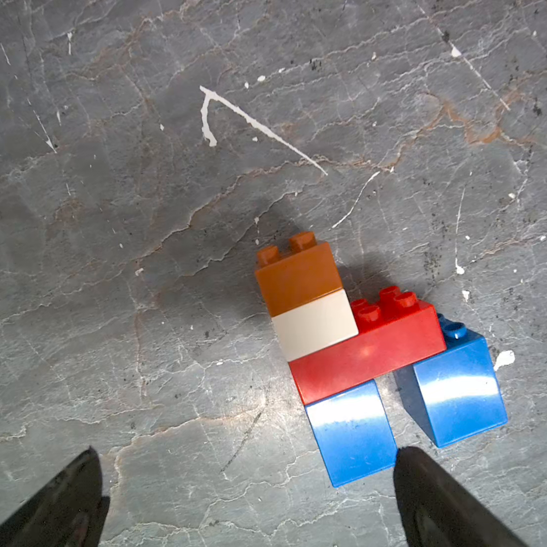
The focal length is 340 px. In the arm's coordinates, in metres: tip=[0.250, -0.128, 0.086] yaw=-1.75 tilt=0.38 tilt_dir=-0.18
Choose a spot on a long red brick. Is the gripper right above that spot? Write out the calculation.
Long red brick: at (370, 355)
Where the gripper would land: (253, 378)
Error right in the image ≈ 0.048 m
Error up in the image ≈ 0.020 m
Image right, in the arm's axes = (cos(yaw), sin(yaw)) = (cos(-1.75), sin(-1.75)) = (-0.178, -0.984)
Image up, in the arm's axes = (-sin(yaw), cos(yaw)) = (0.984, -0.178)
Move = error right * image right + error up * image up = 0.048 * (-0.178, -0.984) + 0.020 * (0.984, -0.178) = (0.011, -0.051) m
New position = tip + move = (0.250, -0.128) + (0.011, -0.051) = (0.261, -0.179) m
Length of the move = sqrt(0.011^2 + (-0.051)^2) = 0.052 m
Lined up (within 0.02 m)? 0.052 >= 0.02, so no
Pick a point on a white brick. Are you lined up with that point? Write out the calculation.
White brick: at (316, 323)
Where the gripper would land: (253, 378)
Error right in the image ≈ 0.026 m
Error up in the image ≈ 0.032 m
Image right, in the arm's axes = (cos(yaw), sin(yaw)) = (cos(-1.75), sin(-1.75)) = (-0.178, -0.984)
Image up, in the arm's axes = (-sin(yaw), cos(yaw)) = (0.984, -0.178)
Move = error right * image right + error up * image up = 0.026 * (-0.178, -0.984) + 0.032 * (0.984, -0.178) = (0.027, -0.031) m
New position = tip + move = (0.250, -0.128) + (0.027, -0.031) = (0.277, -0.159) m
Length of the move = sqrt(0.027^2 + (-0.031)^2) = 0.041 m
Lined up (within 0.02 m)? 0.041 >= 0.02, so no
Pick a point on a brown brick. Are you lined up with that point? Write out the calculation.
Brown brick: at (295, 271)
Where the gripper would land: (253, 378)
Error right in the image ≈ 0.018 m
Error up in the image ≈ 0.052 m
Image right, in the arm's axes = (cos(yaw), sin(yaw)) = (cos(-1.75), sin(-1.75)) = (-0.178, -0.984)
Image up, in the arm's axes = (-sin(yaw), cos(yaw)) = (0.984, -0.178)
Move = error right * image right + error up * image up = 0.018 * (-0.178, -0.984) + 0.052 * (0.984, -0.178) = (0.048, -0.027) m
New position = tip + move = (0.250, -0.128) + (0.048, -0.027) = (0.298, -0.155) m
Length of the move = sqrt(0.048^2 + (-0.027)^2) = 0.055 m
Lined up (within 0.02 m)? 0.055 >= 0.02, so no
